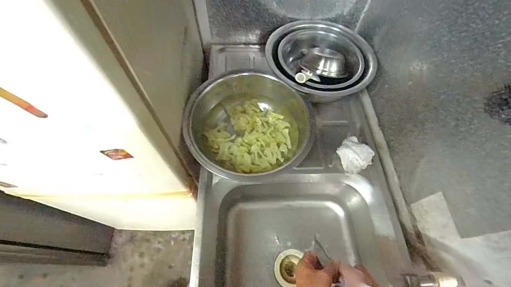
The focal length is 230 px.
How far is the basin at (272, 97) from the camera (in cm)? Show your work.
Opposite edges: (182, 125), (314, 125)
Actual size: about 36.5 cm
Size in pixels = 314 - 182 = 132 px
Depth = focal length * actual size / size in pixels = 230 * 36.5 / 132 = 63.6 cm
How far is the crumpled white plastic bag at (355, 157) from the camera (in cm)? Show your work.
Opposite edges: (343, 140), (365, 168)
Actual size: about 9.9 cm
Size in pixels = sqrt((365 - 343)^2 + (168 - 140)^2) = 36 px
Depth = focal length * actual size / size in pixels = 230 * 9.9 / 36 = 63.2 cm
